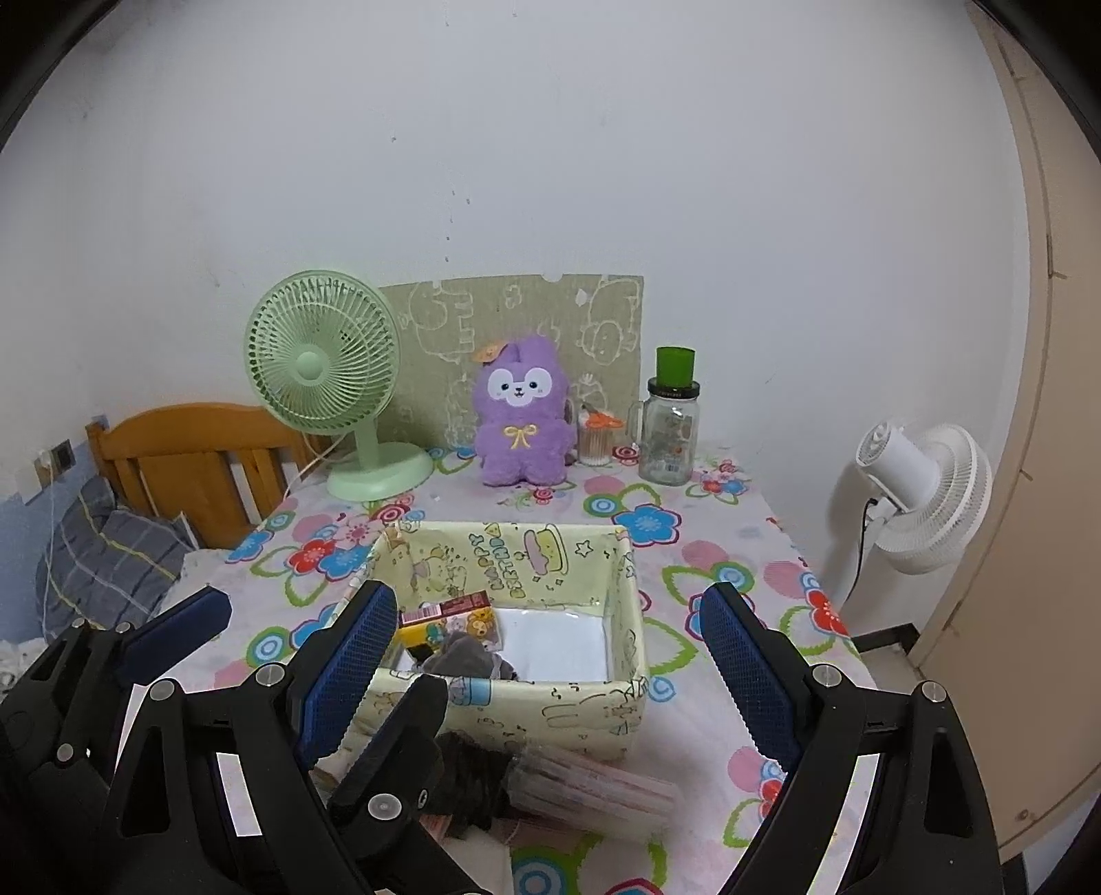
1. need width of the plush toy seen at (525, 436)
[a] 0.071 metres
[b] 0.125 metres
b
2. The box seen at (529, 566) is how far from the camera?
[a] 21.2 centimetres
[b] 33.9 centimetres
b
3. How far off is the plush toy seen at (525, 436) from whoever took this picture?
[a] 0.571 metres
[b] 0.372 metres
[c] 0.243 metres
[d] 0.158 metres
a
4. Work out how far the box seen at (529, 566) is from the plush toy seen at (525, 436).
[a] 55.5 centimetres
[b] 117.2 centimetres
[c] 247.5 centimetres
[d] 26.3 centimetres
d
